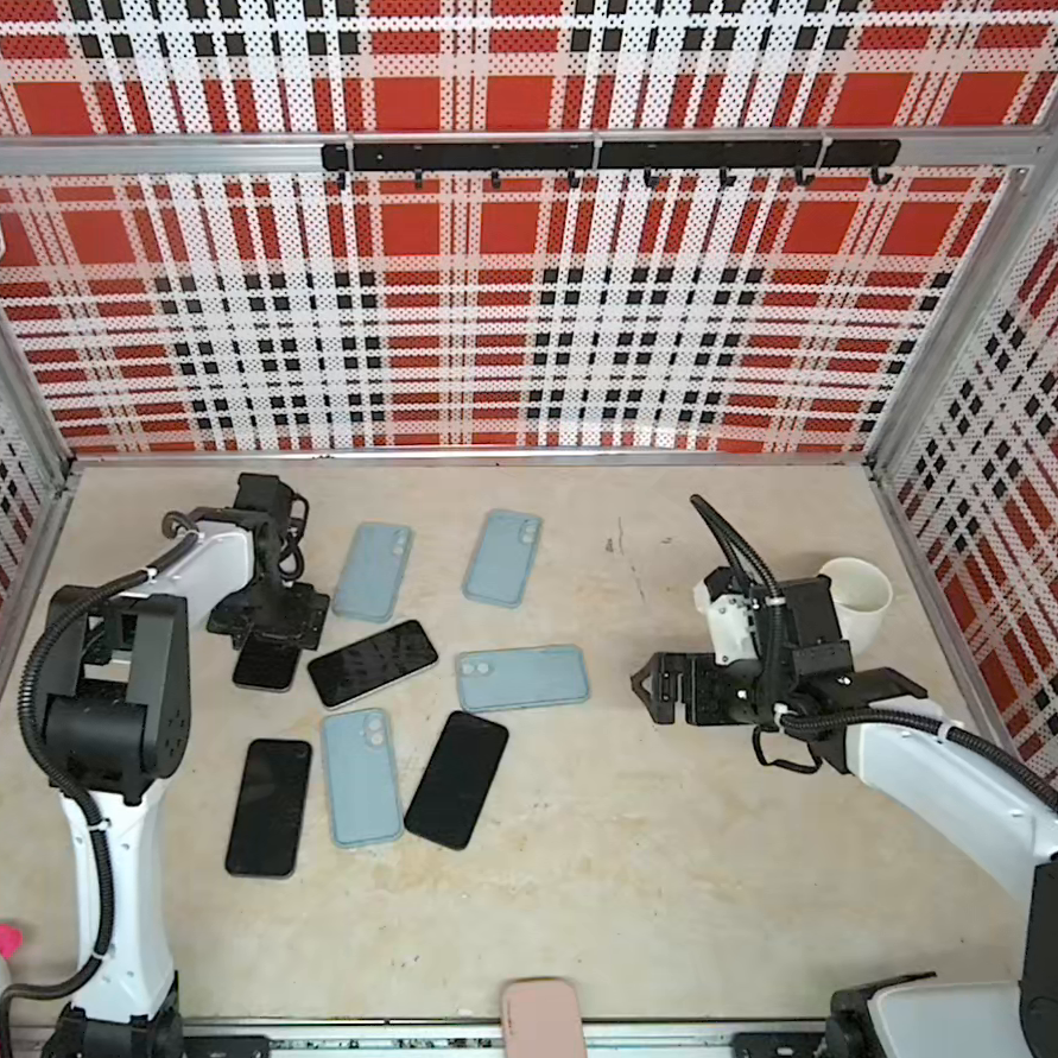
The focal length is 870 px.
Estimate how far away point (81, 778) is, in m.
0.611
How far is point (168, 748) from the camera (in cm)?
59.4
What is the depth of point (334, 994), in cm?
79.6
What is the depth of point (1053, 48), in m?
0.853
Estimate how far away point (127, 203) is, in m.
0.973
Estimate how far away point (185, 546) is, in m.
0.697
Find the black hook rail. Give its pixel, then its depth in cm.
(808, 157), 89.6 cm
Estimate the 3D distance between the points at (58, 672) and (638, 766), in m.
0.615
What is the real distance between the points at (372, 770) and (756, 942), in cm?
41.4
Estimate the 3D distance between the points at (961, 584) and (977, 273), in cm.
38.0
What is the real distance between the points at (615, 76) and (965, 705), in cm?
80.1
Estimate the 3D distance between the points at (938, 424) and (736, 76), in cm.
55.1
